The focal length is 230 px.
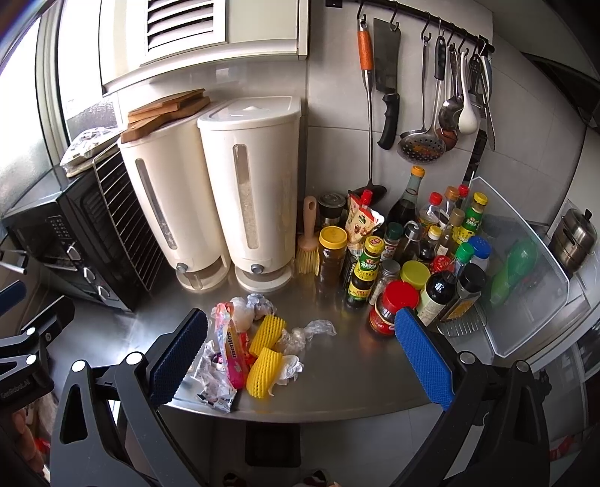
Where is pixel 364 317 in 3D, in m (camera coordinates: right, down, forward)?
(0.147, 0.164, 0.489)

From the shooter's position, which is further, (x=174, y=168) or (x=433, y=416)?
(x=433, y=416)

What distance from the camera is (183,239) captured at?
1.374 feet

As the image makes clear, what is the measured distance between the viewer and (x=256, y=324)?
0.47 metres

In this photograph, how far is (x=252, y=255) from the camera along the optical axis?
1.467 ft

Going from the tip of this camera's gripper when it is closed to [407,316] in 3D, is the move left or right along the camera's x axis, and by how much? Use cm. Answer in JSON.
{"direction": "right", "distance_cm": 5.1}

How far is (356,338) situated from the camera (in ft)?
1.48

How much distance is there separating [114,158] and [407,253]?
2.136 feet

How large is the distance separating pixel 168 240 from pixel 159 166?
0.533 feet

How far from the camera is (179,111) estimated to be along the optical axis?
0.32 m

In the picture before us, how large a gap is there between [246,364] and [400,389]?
306 mm

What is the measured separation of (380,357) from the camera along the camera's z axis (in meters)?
0.42

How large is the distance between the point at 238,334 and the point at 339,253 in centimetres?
26.5

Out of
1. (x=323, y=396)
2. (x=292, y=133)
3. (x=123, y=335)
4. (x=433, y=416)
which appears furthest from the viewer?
(x=433, y=416)

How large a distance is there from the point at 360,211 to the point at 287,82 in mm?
351

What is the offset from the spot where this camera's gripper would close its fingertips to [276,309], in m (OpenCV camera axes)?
(-0.052, 0.102, 0.356)

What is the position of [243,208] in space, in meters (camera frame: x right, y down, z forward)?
(-0.091, -0.061, 0.370)

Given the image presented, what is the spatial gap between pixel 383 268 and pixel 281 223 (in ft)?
0.72

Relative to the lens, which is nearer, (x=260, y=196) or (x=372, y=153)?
(x=260, y=196)

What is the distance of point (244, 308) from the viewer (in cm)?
45.0

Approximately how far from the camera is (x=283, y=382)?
14.86 inches

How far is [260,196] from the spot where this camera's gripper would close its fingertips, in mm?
260

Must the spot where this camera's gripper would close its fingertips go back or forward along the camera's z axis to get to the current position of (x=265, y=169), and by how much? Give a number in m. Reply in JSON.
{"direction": "forward", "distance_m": 0.195}

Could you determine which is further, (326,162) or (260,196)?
(326,162)

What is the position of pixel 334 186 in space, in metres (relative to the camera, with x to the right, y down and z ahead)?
(0.084, -0.141, 0.539)

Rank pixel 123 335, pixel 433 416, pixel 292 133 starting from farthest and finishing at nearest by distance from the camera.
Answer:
pixel 433 416, pixel 123 335, pixel 292 133

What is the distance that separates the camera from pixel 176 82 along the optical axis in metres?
0.43
